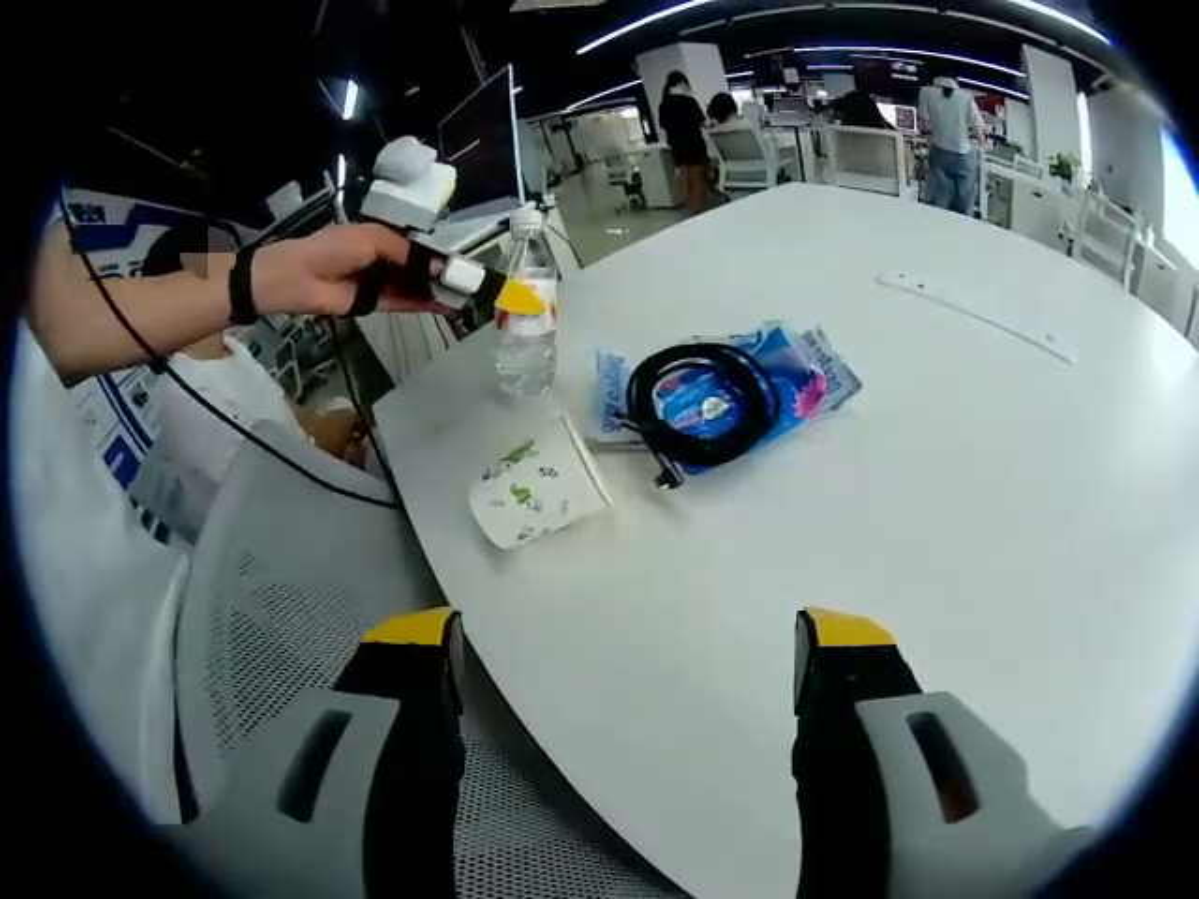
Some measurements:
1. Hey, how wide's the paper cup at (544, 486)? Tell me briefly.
I'd estimate 58 millimeters.
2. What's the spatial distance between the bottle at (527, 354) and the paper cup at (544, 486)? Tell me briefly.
Looks like 147 millimeters.
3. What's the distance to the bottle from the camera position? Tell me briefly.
I'd estimate 333 millimeters.
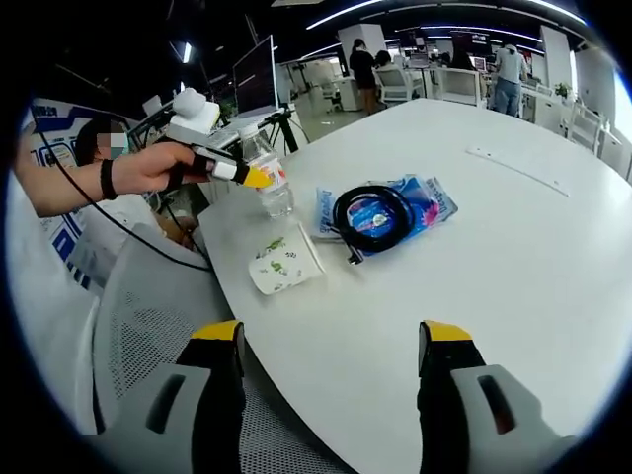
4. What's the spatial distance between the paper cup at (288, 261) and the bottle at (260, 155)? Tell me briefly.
Looks like 174 millimeters.
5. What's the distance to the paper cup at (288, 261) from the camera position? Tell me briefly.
I'd estimate 228 millimeters.
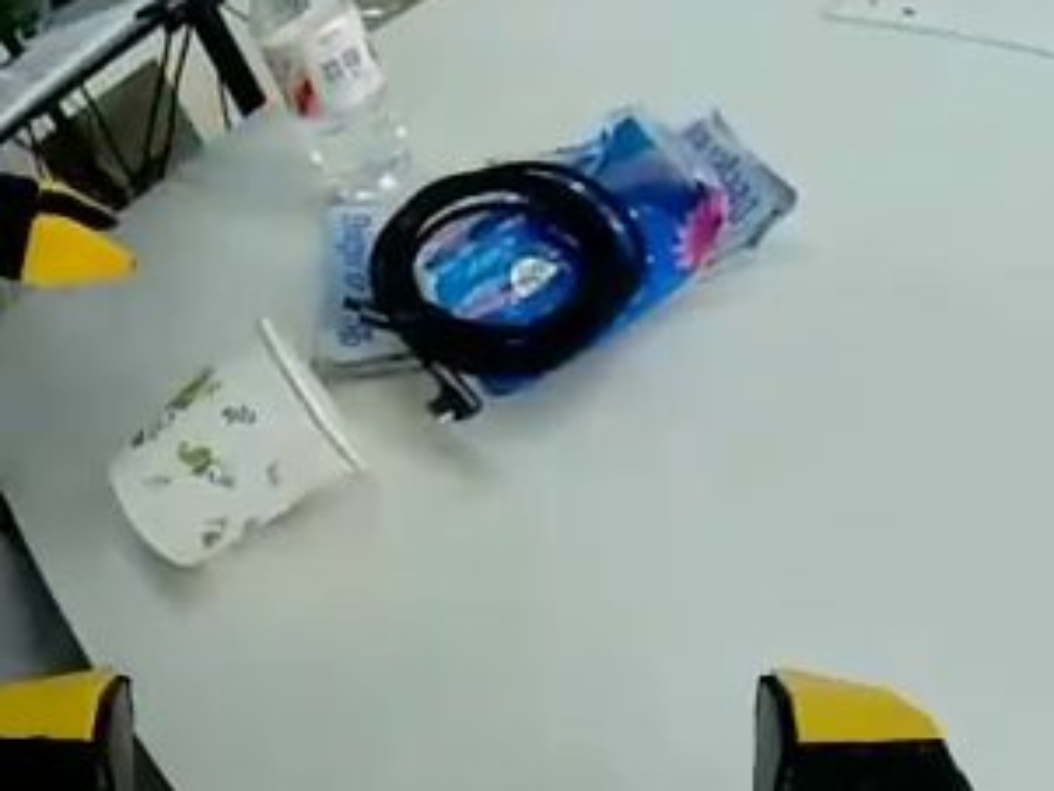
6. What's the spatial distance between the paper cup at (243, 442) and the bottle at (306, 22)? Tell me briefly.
Looks like 241 millimeters.
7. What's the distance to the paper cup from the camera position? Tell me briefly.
I'd estimate 244 millimeters.
